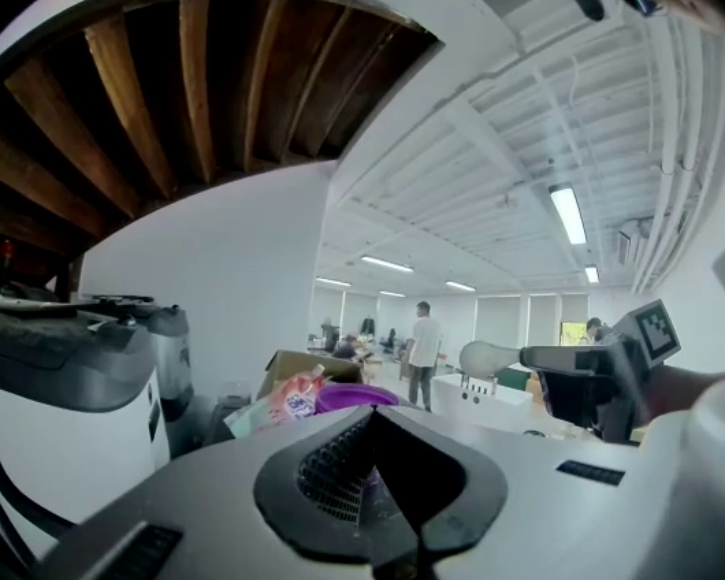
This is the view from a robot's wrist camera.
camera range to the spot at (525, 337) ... 431 cm.
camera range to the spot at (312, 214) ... 165 cm.
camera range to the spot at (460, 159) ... 157 cm.
